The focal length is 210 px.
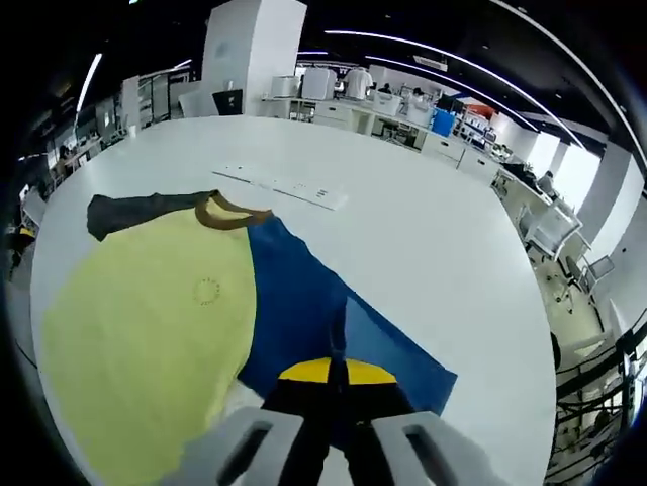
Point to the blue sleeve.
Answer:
(334, 334)

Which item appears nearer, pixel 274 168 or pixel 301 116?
pixel 274 168

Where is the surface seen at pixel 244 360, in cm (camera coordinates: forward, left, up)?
(14.8, 7.3, -8.3)

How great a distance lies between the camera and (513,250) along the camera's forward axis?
1.185 ft

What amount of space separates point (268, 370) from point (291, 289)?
0.085 m

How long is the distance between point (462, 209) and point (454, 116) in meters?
1.862

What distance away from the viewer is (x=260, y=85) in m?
1.871

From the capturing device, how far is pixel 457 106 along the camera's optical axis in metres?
3.617

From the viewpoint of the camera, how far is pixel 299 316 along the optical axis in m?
0.189

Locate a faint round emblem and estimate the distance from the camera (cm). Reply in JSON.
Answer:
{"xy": [206, 292], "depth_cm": 18.9}

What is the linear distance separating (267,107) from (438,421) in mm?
3102

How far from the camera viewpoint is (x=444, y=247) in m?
0.311

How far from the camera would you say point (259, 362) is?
151 millimetres

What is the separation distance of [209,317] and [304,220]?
186 mm

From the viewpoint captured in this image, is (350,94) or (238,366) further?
(350,94)

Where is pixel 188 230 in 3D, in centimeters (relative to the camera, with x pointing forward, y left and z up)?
(24.5, 20.2, 4.0)

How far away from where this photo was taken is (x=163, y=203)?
0.281 meters

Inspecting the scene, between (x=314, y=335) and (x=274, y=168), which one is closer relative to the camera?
(x=314, y=335)

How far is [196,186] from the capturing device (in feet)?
1.086
